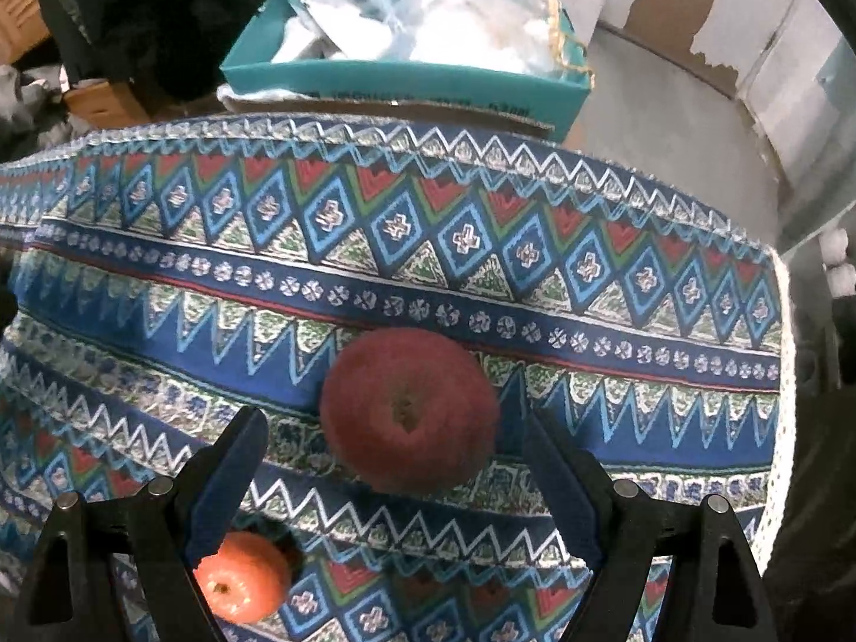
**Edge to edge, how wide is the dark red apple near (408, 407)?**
65 mm

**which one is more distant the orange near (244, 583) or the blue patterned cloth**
The blue patterned cloth

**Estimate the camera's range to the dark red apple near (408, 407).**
119 mm

